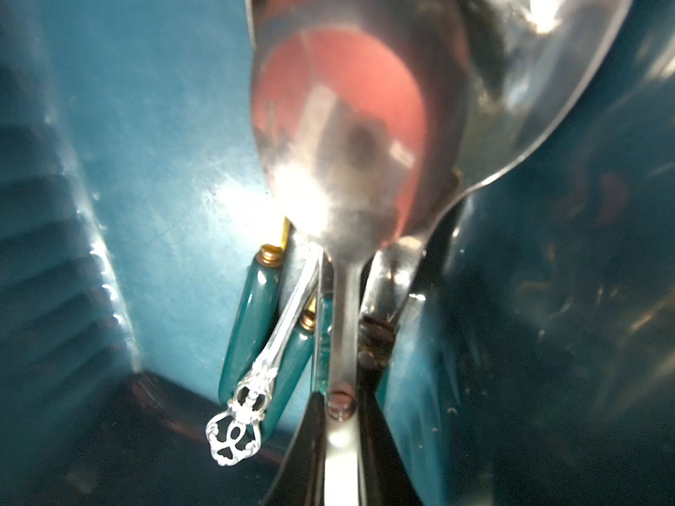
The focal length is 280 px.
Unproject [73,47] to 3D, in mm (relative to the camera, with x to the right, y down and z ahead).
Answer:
(-76, -55, 82)

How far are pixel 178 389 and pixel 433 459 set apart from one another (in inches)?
5.14

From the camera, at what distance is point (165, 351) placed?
0.464 feet

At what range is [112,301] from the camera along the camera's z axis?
0.425 ft

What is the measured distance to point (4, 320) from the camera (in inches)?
3.75

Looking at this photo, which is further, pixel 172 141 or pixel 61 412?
pixel 61 412

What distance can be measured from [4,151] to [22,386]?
79 millimetres

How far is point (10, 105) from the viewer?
82 mm

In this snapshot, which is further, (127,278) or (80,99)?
(127,278)

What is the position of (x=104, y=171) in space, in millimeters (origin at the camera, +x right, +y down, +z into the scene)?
(-82, -27, 100)

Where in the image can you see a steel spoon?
[336, 131]

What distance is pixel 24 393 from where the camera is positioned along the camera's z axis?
107mm

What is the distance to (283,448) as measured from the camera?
0.501 feet

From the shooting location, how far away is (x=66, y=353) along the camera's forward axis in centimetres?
11.8

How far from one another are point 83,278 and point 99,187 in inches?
1.47

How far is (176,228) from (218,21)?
6.4 centimetres

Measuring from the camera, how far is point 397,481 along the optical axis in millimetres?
63
